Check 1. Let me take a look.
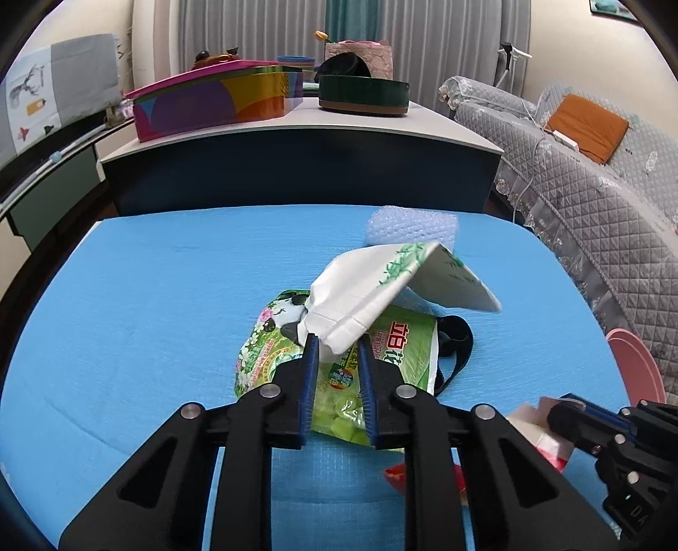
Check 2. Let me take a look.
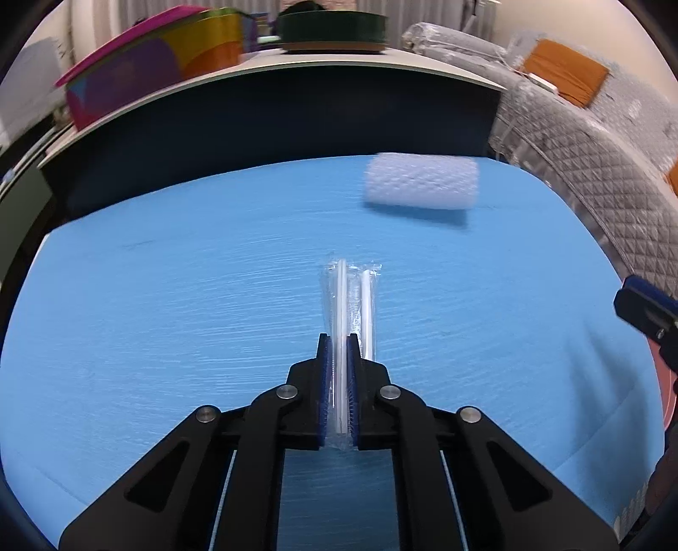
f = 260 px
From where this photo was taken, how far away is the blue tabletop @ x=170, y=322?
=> 134 mm
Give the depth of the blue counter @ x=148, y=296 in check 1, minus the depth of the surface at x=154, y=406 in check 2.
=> 93 mm
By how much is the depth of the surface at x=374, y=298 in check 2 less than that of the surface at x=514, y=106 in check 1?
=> 1029 mm
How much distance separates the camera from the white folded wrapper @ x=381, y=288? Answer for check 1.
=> 116 mm
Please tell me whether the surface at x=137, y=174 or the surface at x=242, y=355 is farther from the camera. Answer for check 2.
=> the surface at x=137, y=174
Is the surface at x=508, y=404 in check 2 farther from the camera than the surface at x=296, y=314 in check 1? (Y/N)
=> N
